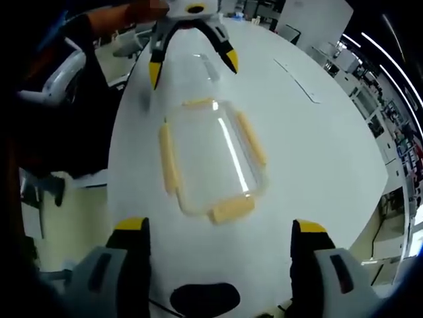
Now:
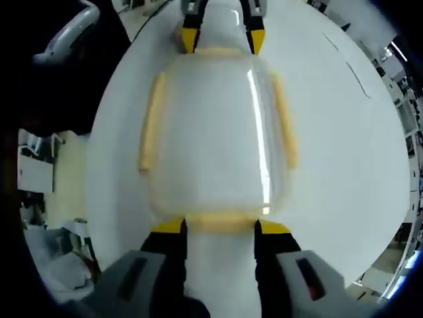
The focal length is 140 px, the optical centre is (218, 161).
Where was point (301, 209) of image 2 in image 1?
[279, 190]
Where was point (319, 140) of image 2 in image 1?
[278, 147]
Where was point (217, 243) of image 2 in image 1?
[233, 225]
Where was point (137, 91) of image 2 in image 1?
[148, 136]
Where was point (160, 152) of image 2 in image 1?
[182, 176]
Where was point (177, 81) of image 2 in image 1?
[178, 127]
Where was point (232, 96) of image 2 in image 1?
[217, 133]
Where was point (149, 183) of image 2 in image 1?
[178, 197]
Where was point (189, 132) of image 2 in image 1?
[197, 160]
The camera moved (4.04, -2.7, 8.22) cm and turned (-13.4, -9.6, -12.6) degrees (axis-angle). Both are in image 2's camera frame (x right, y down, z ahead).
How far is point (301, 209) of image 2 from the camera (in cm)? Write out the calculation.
Match in image 1: (279, 190)
Lens distortion: too large to triangulate
Depth by eye ≈ 12.8 cm
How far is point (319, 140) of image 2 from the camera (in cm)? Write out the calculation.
Match in image 1: (278, 147)
Lens distortion: too large to triangulate
Depth by eye ≈ 14.2 cm
